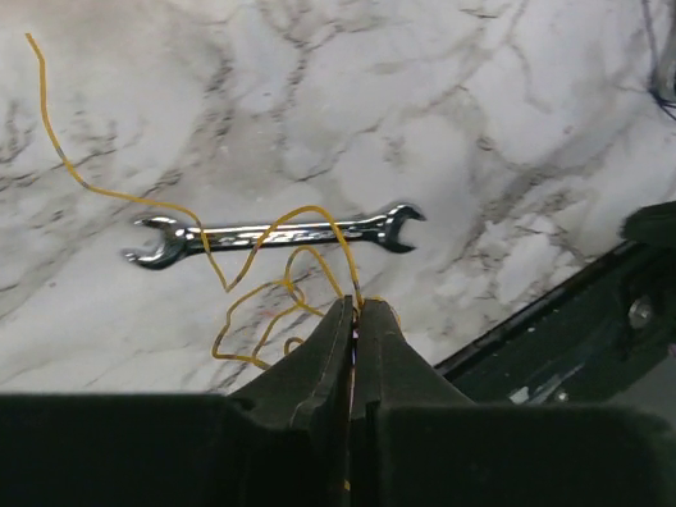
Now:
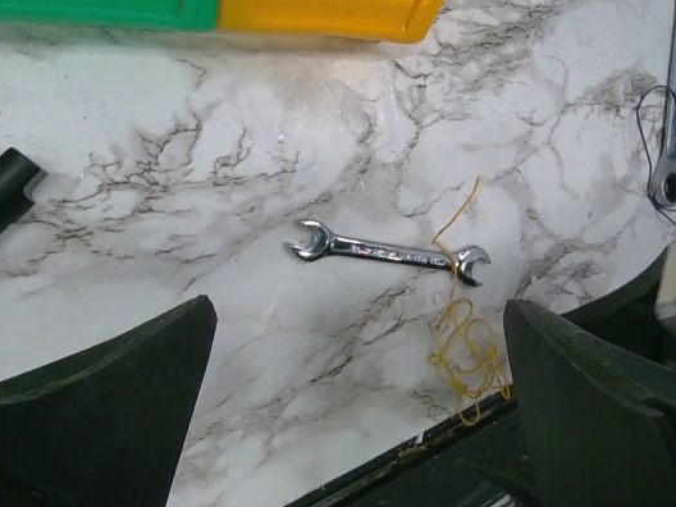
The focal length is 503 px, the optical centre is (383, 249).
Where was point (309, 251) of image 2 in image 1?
[159, 255]
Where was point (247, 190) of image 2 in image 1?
[43, 190]
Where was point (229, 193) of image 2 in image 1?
[15, 201]
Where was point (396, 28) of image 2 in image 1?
out of view
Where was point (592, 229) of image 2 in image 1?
[569, 149]
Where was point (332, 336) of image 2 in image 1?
[215, 345]
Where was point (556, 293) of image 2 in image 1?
[519, 237]
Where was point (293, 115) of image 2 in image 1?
[91, 68]
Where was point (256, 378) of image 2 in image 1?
hidden
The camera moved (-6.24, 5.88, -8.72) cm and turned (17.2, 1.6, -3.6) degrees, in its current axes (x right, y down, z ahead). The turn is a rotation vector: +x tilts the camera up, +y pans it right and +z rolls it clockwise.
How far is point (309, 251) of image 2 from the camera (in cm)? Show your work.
Same point in image 1: (159, 255)
Lens distortion: small
Without the rotation = (159, 255) rotated by (-17.2, -1.6, 3.6) degrees = (126, 396)
Disparity in x = 126 - 309 = -183 px
Pixels from centre = 126 - 383 = -257 px
Depth = (focal length · move right - pixels from centre · move ahead) / disparity = (503 · (-6.24) - (-257) · (-8.72)) / (-183) = (-3138.72 - 2241.04) / (-183) = -5379.76 / (-183) = 29.4 cm
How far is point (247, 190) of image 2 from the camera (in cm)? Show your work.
Same point in image 1: (43, 190)
Lens distortion: small
Without the rotation = (43, 190) rotated by (-17.2, -1.6, 3.6) degrees = (20, 320)
Disparity in x = 20 - 247 = -227 px
Pixels from centre = 20 - 383 = -363 px
Depth = (focal length · move right - pixels from centre · move ahead) / disparity = (503 · (-6.24) - (-363) · (-8.72)) / (-227) = (-3138.72 - 3165.36) / (-227) = -6304.08 / (-227) = 27.8 cm
